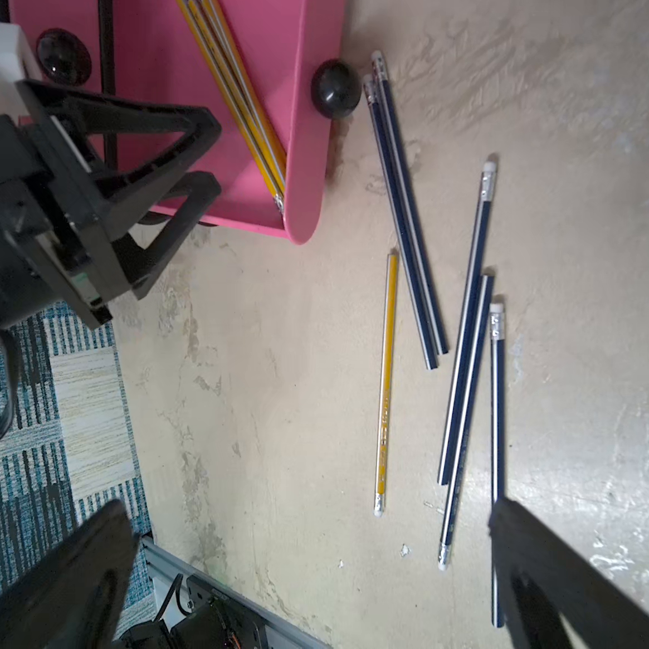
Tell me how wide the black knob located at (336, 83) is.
I'd put it at 3.0 centimetres.
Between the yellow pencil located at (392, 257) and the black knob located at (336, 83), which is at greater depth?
The yellow pencil is deeper.
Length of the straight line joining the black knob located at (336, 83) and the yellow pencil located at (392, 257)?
Roughly 10.7 centimetres in a straight line.
